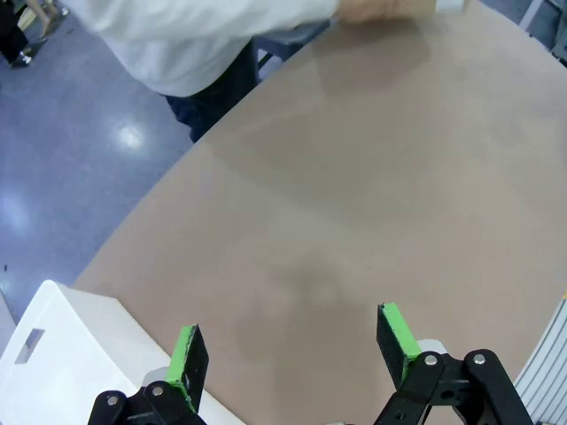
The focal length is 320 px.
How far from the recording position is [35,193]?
5.207 ft

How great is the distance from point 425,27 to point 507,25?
234 mm

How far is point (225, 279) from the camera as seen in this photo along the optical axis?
41.6 centimetres

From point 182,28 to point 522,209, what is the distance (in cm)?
55.0

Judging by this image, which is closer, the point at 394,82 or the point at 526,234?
the point at 526,234

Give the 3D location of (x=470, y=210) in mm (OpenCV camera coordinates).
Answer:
(269, -10, 409)

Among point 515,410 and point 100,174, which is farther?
point 100,174

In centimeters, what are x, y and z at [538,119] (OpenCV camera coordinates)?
(46.5, -17.8, 43.6)

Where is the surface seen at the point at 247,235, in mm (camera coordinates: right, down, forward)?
(-48, 24, 429)

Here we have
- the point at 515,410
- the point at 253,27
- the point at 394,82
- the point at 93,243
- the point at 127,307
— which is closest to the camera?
the point at 515,410

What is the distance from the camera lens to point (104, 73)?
1761mm

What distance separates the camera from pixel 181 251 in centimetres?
43.1

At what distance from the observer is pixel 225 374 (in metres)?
0.39

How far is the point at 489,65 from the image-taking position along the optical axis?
0.47 metres

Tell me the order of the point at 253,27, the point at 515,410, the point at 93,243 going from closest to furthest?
the point at 515,410, the point at 253,27, the point at 93,243

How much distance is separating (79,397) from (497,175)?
71.5 cm

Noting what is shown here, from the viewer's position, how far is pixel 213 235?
43.3cm

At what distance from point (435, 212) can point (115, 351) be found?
43.4 centimetres

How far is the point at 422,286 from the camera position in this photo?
1.283 ft

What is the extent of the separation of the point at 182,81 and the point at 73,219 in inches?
54.86

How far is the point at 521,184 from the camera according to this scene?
1.349 feet

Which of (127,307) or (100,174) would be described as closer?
(127,307)

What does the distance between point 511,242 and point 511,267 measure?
38 millimetres
